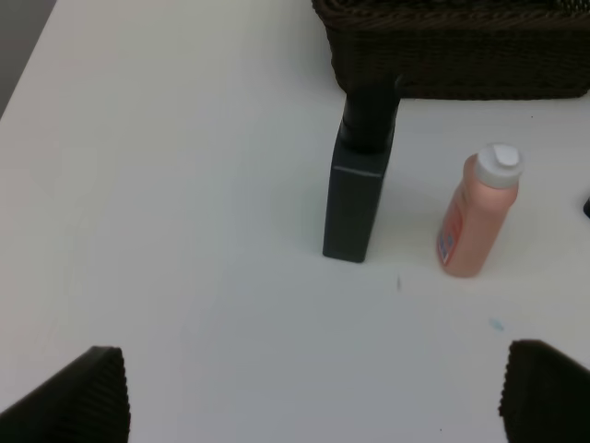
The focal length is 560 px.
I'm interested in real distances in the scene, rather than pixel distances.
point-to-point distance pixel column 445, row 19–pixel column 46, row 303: 373 mm
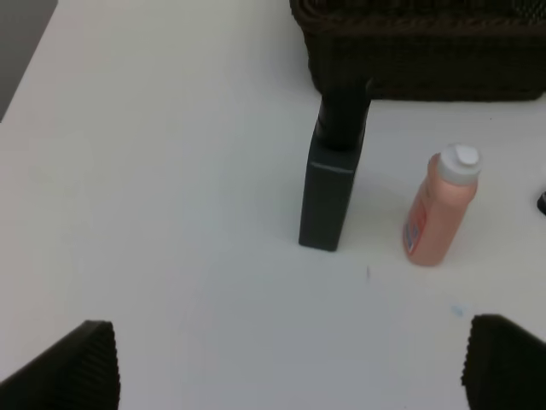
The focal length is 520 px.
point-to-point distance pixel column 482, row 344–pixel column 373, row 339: 305 mm
